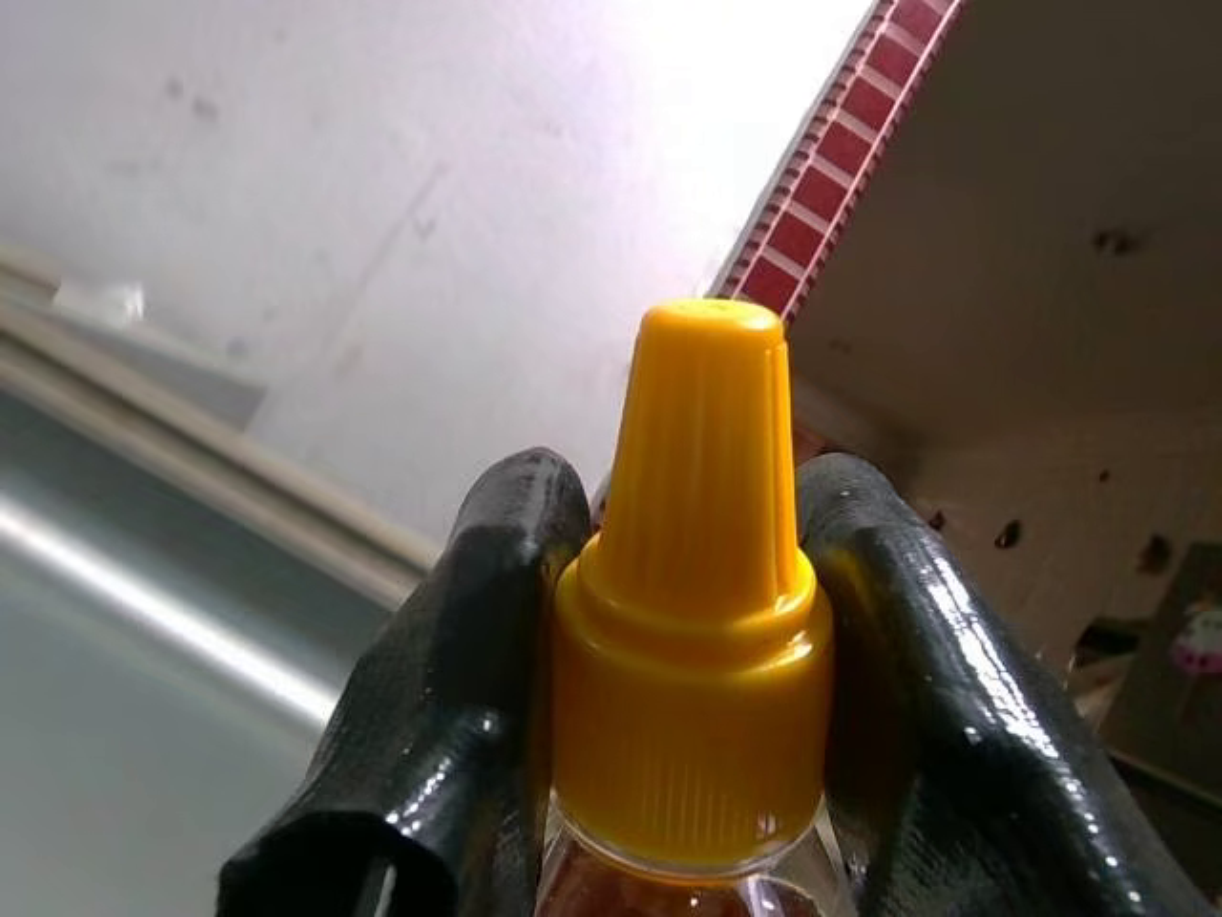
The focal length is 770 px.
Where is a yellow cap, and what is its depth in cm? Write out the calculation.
Location: (694, 616)
Opposite edges: (693, 300), (693, 870)
Apparent size = 870 - 300 = 570 px
Actual size ≈ 5.3 cm
Depth = focal length * actual size / apparent size = 770 * 5.3 / 570 = 7.2 cm
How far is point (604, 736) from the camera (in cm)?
7.0
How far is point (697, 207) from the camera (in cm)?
76.3
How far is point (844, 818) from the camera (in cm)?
7.3
